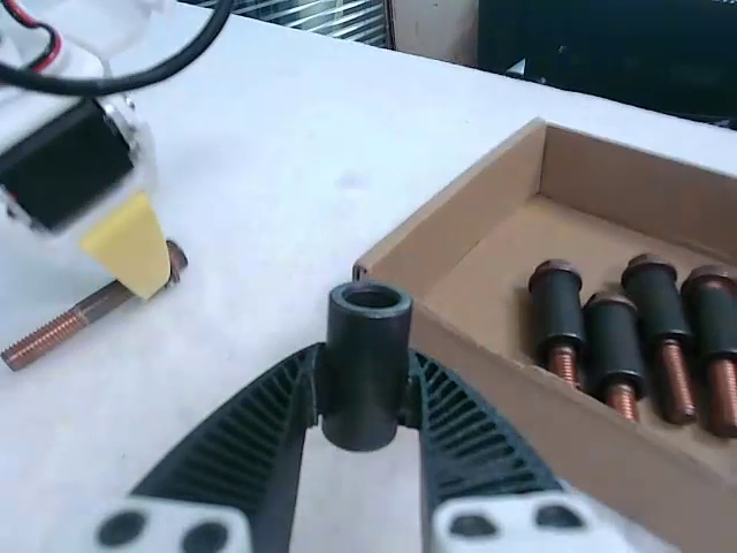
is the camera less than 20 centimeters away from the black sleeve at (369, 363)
yes

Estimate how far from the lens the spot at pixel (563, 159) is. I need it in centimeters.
Looks like 27.3 centimeters.

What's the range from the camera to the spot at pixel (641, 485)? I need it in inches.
It's 6.2 inches away.

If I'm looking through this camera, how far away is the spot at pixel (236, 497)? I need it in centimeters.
Roughly 8.3 centimeters.

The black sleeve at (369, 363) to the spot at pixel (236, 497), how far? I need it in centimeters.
About 4.2 centimeters apart.

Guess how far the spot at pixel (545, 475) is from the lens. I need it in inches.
About 3.4 inches from the camera.

